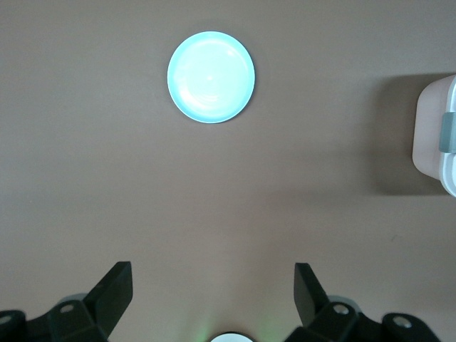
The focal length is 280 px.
Query: Let's figure out how wide the light blue plate at (211,71) is.
A: 37.8cm
B: 18.5cm
C: 77.0cm
Result: B: 18.5cm
Query: Give me the range from the camera to the light blue plate at (211,71).
A: 31.5cm
B: 58.9cm
Result: B: 58.9cm
